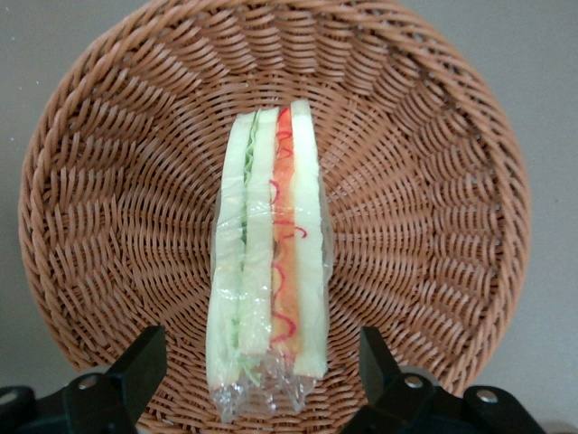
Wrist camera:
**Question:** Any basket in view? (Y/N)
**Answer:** Y

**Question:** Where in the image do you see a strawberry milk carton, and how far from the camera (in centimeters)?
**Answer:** no strawberry milk carton in view

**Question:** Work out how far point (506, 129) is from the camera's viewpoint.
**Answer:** about 18.2 centimetres

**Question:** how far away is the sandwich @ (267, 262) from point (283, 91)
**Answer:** about 12.6 centimetres

